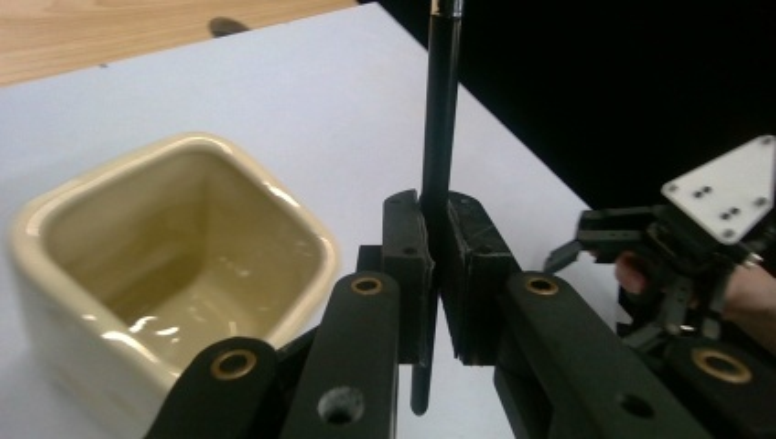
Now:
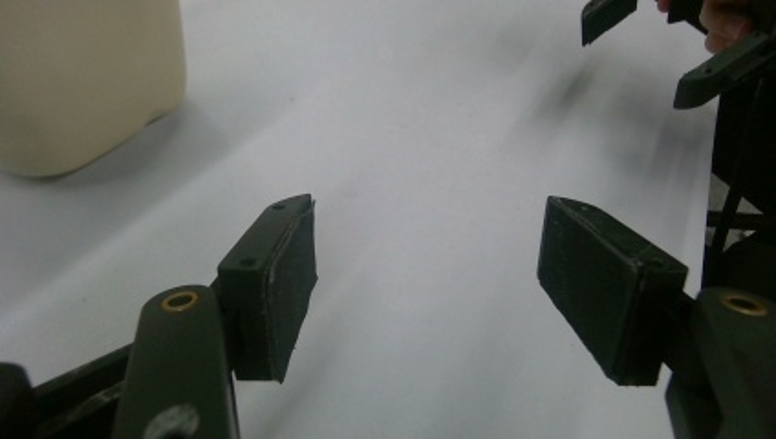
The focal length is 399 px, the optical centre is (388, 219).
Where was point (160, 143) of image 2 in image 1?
hidden
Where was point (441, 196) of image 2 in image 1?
[438, 413]
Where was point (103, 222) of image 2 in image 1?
out of view
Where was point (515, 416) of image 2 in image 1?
out of view
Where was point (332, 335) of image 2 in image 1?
out of view
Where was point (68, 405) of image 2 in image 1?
on the gripper
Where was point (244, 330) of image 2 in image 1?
on the gripper
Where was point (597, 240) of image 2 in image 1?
on the gripper
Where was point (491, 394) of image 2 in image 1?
out of view
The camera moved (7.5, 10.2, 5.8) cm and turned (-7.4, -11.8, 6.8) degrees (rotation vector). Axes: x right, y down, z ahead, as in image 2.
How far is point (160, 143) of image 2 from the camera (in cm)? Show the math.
Match in image 1: hidden, so can't triangulate
Depth: about 17.8 cm
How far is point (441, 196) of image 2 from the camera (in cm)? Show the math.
Match in image 1: (438, 413)
Lens distortion: small
Without the rotation = (438, 413) rotated by (7.4, 11.8, -6.8) degrees = (540, 349)
Shift in y = 349 - 196 = 153 px
Pixels from centre = 349 - 219 = 130 px
Depth = (focal length * move down - pixels from centre * move ahead) / shift = (399 * 10.2 - 130 * 5.8) / 153 = (4069.8 - 754) / 153 = 3315.8 / 153 = 21.7 cm
